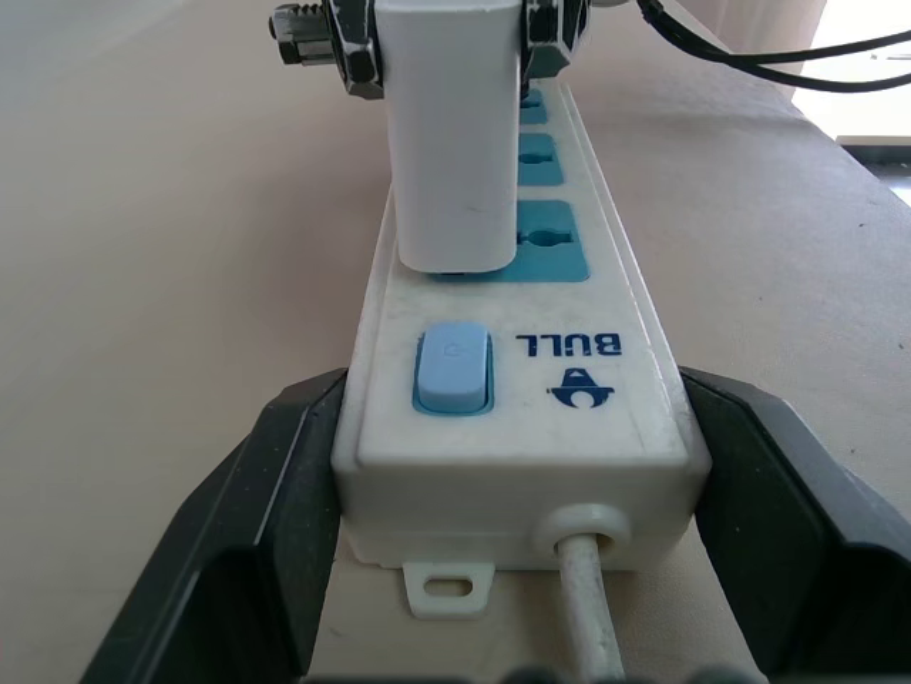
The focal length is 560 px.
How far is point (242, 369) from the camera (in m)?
0.140
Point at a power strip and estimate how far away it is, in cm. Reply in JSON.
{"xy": [584, 445], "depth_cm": 8.2}
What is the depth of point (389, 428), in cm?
8.5
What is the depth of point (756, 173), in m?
0.216
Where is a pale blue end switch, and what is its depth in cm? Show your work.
Location: (450, 381)
Opposite edges: (418, 365), (488, 369)
Span in the image = √((488 - 418)² + (369 - 365)²) = 70 px
Physical span ≈ 1.1 cm
Distance = focal length × physical span / span in the image = 560 × 1.1 / 70 = 8.8 cm
